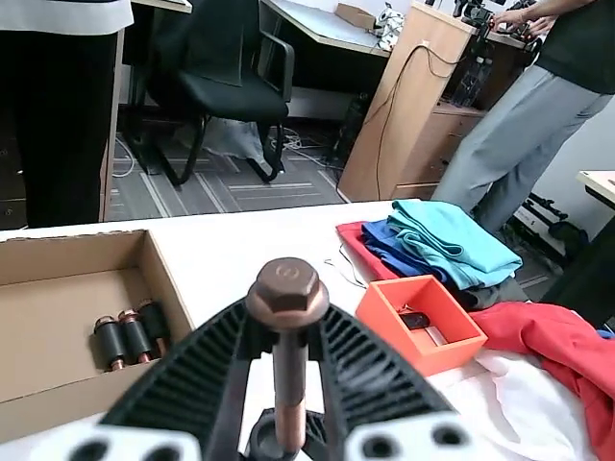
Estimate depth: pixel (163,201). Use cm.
160.8
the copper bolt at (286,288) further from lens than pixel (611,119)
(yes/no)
no
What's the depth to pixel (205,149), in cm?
196.7
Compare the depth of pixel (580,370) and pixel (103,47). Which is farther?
pixel (103,47)
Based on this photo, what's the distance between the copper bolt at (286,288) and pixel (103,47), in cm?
82.5
